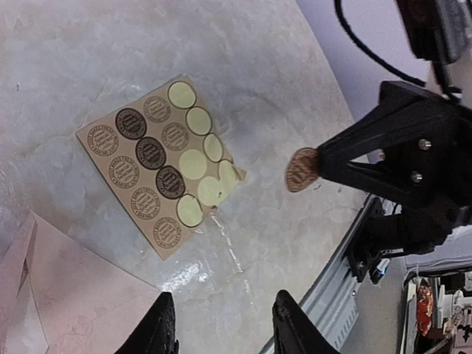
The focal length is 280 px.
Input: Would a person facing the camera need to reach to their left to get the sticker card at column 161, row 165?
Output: No.
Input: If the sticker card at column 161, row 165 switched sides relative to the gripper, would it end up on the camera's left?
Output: No.
